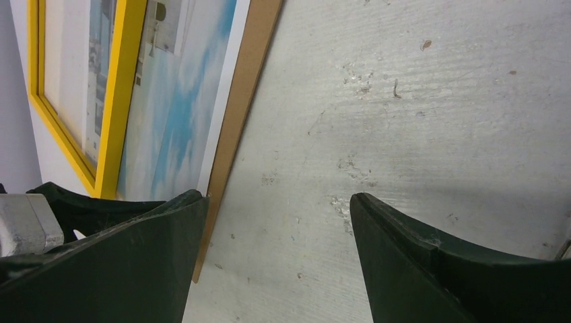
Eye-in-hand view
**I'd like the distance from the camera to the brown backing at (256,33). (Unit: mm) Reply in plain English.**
Its depth is about 222 millimetres.

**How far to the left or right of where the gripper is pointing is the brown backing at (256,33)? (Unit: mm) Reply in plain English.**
Roughly 17 millimetres left.

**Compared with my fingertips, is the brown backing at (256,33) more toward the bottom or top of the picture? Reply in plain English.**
The brown backing at (256,33) is closer to the top edge than the fingertips.

